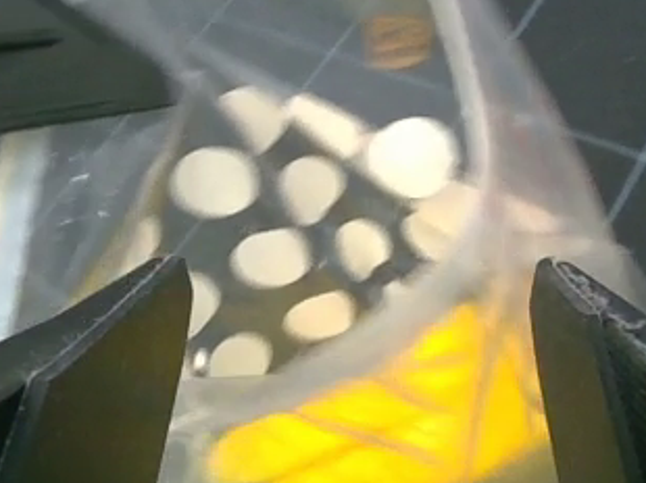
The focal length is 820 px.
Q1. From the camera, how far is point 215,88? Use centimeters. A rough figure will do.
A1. It's 25 centimeters away.

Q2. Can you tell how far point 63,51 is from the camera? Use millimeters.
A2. 224 millimeters.

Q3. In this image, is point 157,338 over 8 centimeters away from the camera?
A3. Yes.

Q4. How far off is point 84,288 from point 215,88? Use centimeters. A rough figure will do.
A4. 7 centimeters

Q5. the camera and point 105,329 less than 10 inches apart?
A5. Yes.

